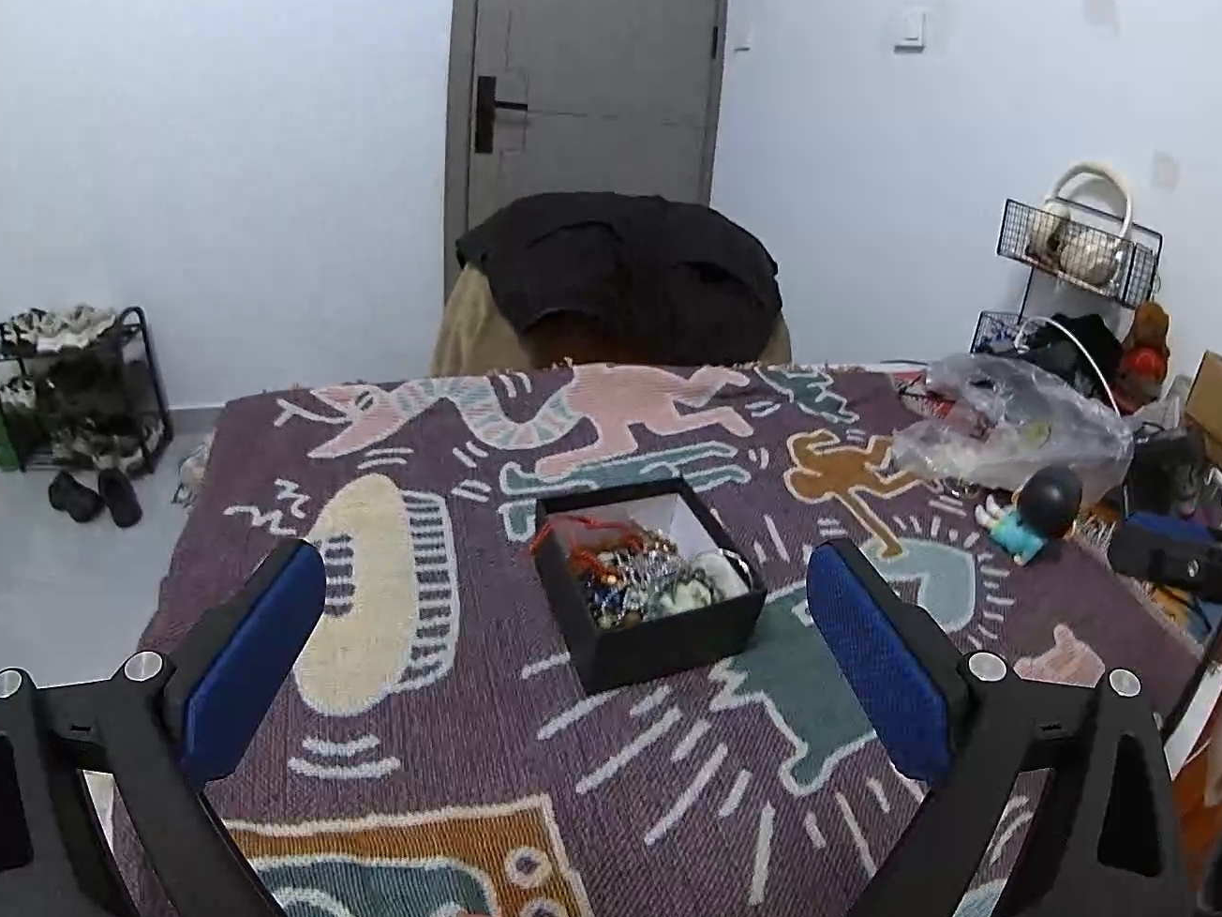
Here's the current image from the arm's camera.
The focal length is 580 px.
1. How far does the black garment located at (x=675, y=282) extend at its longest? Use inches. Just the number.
19.3
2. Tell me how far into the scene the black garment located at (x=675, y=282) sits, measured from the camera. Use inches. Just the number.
32.3
